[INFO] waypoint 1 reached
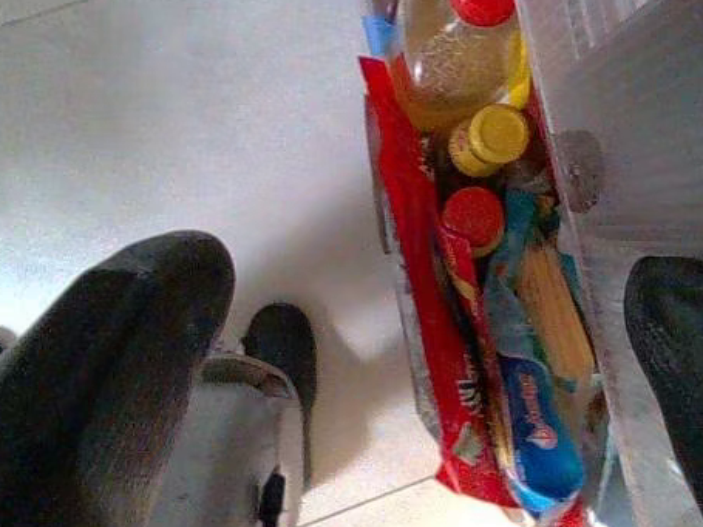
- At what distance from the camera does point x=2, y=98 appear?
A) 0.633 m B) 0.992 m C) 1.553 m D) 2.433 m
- A
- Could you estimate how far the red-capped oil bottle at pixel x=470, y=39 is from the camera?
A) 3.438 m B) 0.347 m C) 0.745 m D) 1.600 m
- B
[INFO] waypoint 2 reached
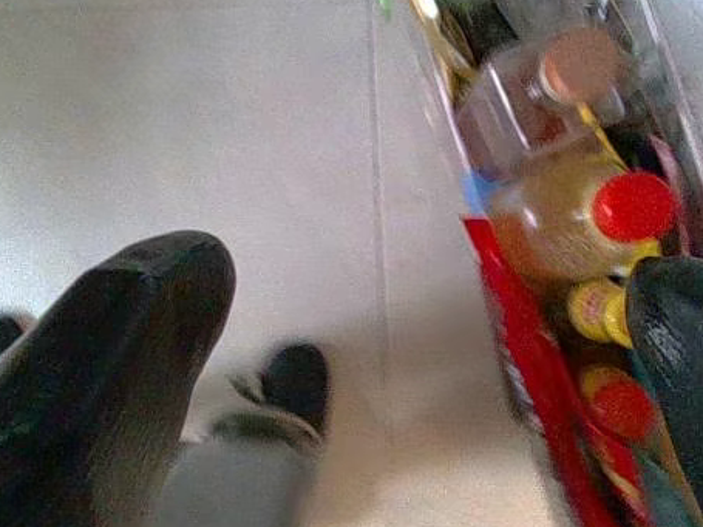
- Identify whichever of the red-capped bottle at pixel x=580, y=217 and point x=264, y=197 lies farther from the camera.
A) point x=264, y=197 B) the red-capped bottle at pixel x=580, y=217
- A
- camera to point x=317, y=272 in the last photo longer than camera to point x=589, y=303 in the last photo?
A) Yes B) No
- A
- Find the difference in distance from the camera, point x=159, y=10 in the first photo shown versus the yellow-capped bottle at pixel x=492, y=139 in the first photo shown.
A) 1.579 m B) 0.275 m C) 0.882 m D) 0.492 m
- B
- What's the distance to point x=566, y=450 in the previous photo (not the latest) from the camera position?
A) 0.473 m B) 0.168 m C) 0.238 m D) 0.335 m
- D
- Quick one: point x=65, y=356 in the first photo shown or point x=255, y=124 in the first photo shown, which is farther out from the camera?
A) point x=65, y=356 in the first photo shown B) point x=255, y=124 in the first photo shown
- B
